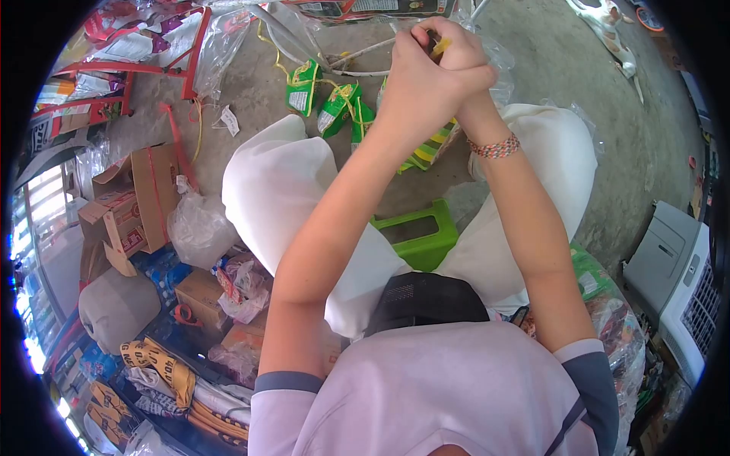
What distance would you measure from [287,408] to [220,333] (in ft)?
3.149

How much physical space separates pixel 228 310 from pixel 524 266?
1.034 m

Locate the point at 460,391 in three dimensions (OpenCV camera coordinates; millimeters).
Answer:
(75, 129, 150)

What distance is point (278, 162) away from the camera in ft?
0.852

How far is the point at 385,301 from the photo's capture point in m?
0.355

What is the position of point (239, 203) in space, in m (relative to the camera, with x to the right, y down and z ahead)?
(-0.155, -0.038, 0.247)

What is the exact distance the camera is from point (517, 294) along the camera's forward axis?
338mm

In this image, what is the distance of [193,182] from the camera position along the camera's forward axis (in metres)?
0.749

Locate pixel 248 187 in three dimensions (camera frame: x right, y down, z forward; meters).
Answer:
(-0.140, -0.056, 0.241)

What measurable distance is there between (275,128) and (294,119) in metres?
0.107

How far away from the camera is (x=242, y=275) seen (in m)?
0.810

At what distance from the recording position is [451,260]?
435 millimetres

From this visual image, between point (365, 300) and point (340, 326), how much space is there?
0.076m

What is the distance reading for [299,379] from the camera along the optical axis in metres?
0.194

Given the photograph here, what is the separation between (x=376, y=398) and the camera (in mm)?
163

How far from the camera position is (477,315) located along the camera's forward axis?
1.061ft
